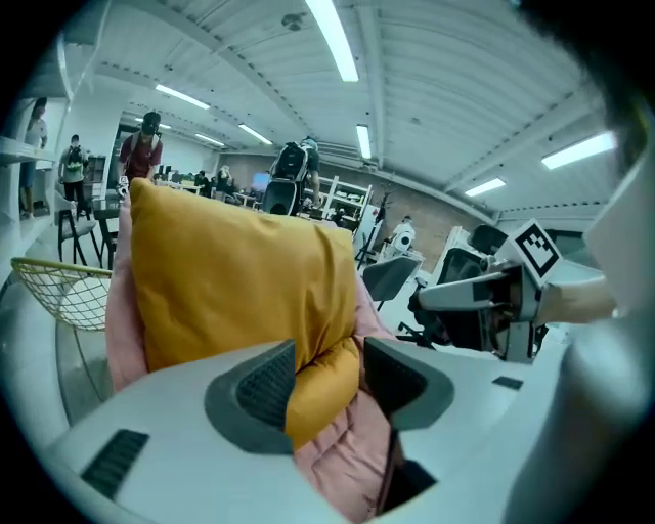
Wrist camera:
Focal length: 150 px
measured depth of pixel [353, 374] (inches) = 14
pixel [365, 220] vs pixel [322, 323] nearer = pixel [322, 323]
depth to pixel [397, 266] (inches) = 36
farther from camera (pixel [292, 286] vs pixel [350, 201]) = pixel [350, 201]
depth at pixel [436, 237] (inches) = 151
